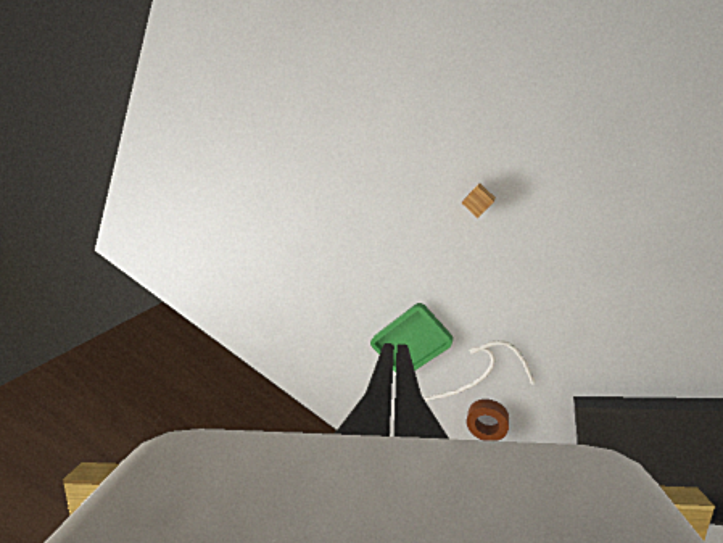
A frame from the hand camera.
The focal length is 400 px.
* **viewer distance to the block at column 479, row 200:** 16.5 inches
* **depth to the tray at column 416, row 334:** 20.9 inches
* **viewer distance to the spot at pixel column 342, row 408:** 24.8 inches
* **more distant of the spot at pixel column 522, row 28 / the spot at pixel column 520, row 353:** the spot at pixel column 520, row 353
